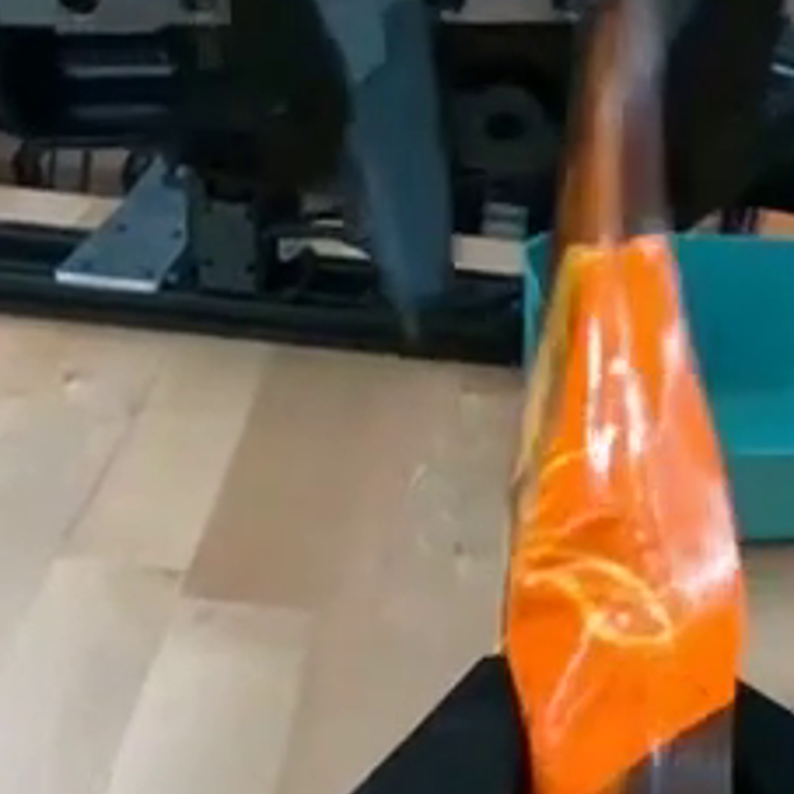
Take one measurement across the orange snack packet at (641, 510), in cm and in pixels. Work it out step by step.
Real span ≈ 1.7 cm
Edges: (515, 510), (729, 510)
Span in the image = 729 − 515 = 214 px
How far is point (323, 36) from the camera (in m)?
0.157
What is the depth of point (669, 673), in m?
0.078
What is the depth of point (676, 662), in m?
0.078
